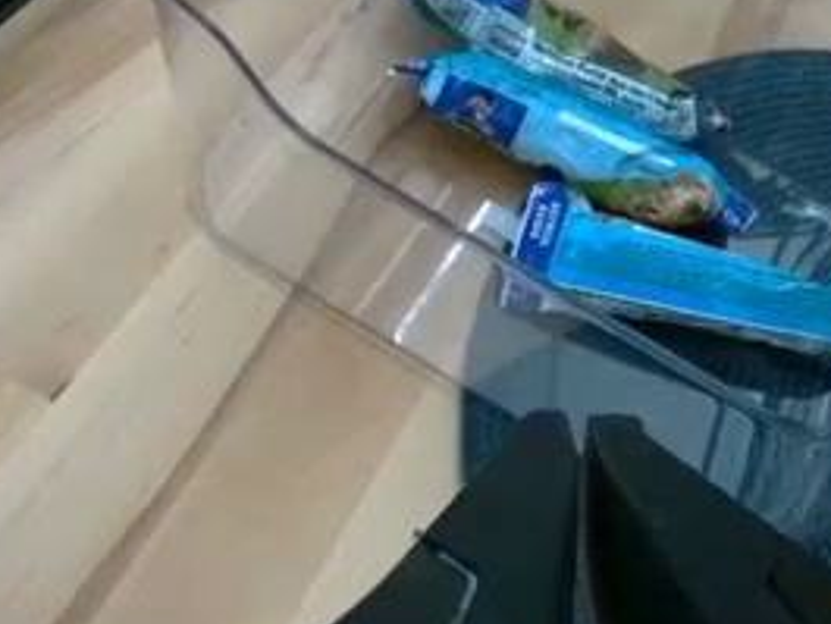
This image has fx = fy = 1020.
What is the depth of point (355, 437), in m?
0.299
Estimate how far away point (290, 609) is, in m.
0.271
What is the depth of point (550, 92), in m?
0.346
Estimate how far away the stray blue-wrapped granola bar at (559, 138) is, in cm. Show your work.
Real span ≈ 12.7 cm
Edges: (405, 62), (743, 228)
Span in the image = √((743 - 405)² + (228 - 62)²) = 377 px
Distance from the camera = focal length · real span / span in the image = 1020 · 12.7 / 377 = 34.4 cm
